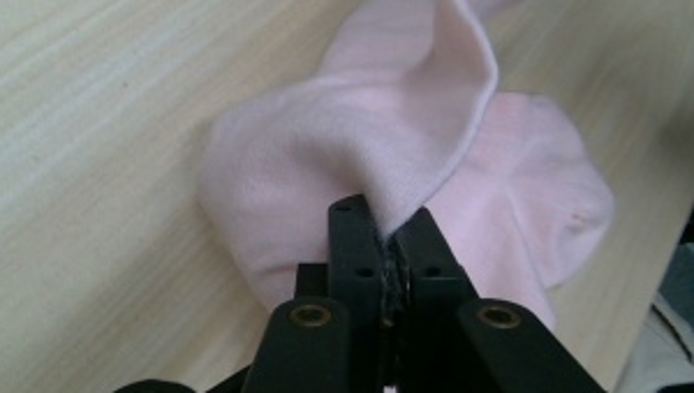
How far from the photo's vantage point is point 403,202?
0.341 feet

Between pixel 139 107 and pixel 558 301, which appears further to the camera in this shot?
pixel 558 301

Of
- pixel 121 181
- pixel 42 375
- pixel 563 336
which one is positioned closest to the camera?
pixel 42 375

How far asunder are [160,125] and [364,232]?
0.087 m

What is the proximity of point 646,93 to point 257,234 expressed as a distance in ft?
0.723

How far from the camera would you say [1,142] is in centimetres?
13.2

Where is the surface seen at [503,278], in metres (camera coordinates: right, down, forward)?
(0.054, 0.029, 0.175)

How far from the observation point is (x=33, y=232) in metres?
0.130

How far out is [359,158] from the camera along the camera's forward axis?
0.376 ft

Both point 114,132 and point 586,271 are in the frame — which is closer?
point 114,132

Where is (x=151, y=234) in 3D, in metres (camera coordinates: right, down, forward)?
(-0.056, 0.011, 0.141)

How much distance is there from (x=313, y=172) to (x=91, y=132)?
6.7cm

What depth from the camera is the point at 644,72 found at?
25.9cm

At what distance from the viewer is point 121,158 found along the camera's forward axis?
0.144 metres

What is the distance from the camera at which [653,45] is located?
0.269 meters

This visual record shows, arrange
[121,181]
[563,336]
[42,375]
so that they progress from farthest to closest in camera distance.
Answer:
[563,336], [121,181], [42,375]

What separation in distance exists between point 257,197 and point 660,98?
0.739ft

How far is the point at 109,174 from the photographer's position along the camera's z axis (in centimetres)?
14.2

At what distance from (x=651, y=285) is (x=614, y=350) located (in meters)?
0.039

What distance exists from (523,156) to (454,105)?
81 millimetres

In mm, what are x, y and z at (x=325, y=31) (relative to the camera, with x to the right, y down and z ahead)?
(-8, -61, 186)

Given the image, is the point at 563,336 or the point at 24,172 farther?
the point at 563,336

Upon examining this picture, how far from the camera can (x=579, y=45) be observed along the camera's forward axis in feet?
0.800
